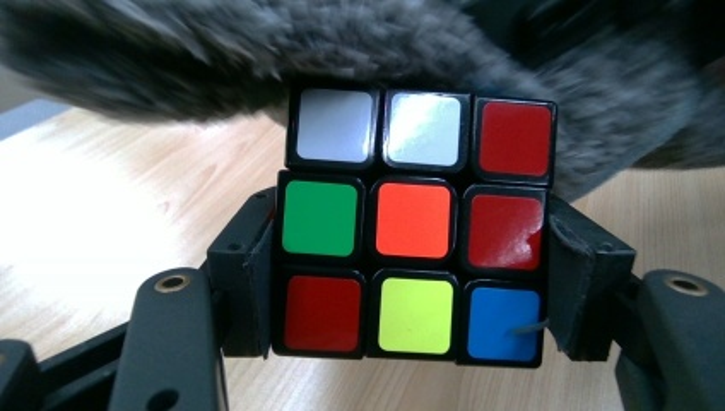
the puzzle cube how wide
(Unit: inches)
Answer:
About 2.4in.
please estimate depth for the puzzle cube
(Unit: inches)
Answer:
About 3.3in from the camera.
